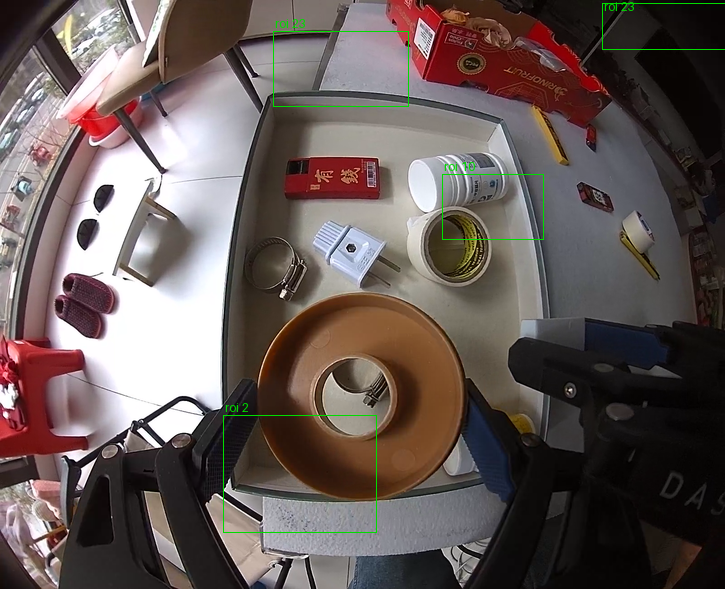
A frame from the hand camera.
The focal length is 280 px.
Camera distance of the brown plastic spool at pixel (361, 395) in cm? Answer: Approximately 17.3 cm
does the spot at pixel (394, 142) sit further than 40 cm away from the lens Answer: No
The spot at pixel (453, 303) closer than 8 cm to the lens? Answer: No
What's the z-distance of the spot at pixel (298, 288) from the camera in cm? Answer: Approximately 17.9 cm
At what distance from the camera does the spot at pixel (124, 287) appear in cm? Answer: Approximately 68.1 cm
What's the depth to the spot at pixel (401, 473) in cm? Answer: Approximately 9.2 cm
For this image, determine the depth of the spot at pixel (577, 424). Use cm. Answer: Approximately 18.4 cm
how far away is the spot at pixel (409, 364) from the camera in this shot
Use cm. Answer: Approximately 10.6 cm
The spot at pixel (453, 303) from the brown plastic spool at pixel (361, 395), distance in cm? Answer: Approximately 8.8 cm
